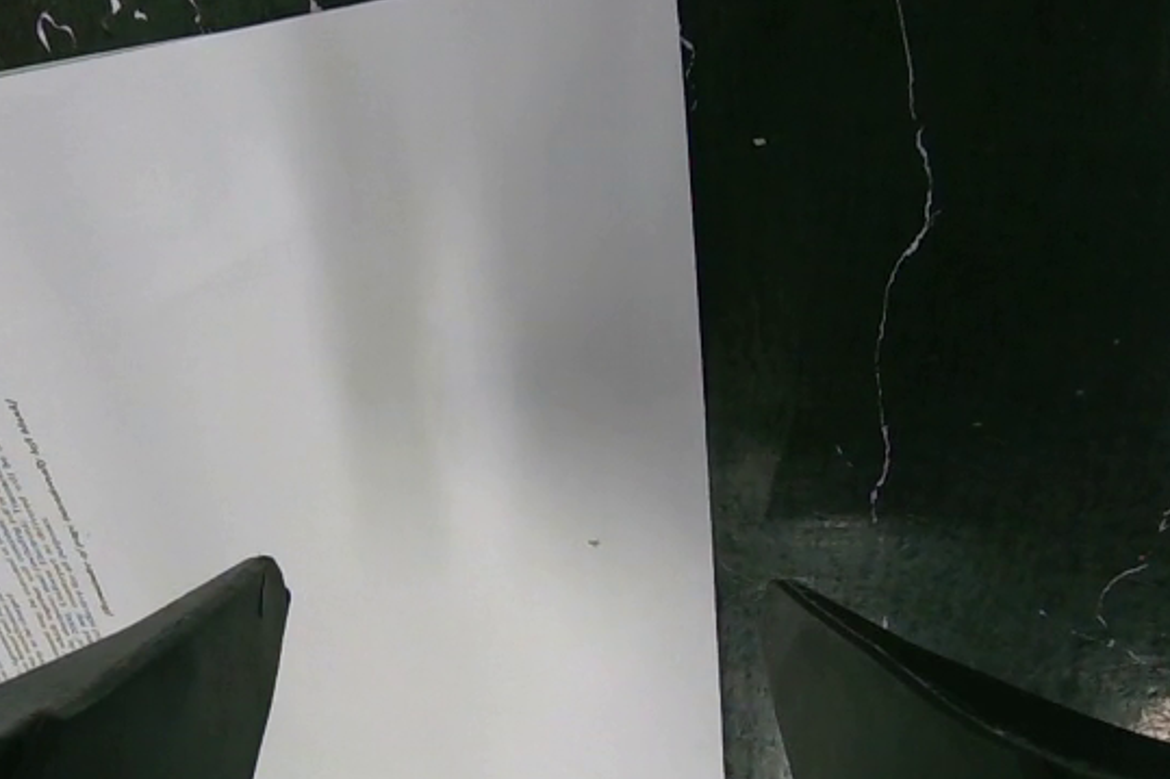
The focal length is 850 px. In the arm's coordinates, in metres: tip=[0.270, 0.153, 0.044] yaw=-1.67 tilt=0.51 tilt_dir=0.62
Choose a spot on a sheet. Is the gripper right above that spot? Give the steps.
Sheet: at (328, 294)
Where the gripper would land: (570, 507)
Error right in the picture ≈ -0.050 m
Error up in the picture ≈ 0.041 m
Picture right, in the arm's axes = (cos(yaw), sin(yaw)) = (cos(-1.67), sin(-1.67)) = (-0.099, -0.995)
Picture up, in the arm's axes = (-sin(yaw), cos(yaw)) = (0.995, -0.099)
Move = error right × picture right + error up × picture up = -0.050 × (-0.099, -0.995) + 0.041 × (0.995, -0.099) = (0.046, 0.046) m
New position = tip + move = (0.270, 0.153) + (0.046, 0.046) = (0.316, 0.199) m
Length of the move = √(0.046² + 0.046²) = 0.065 m
Lined up (within 0.02 m)? 0.065 ≥ 0.02, so no
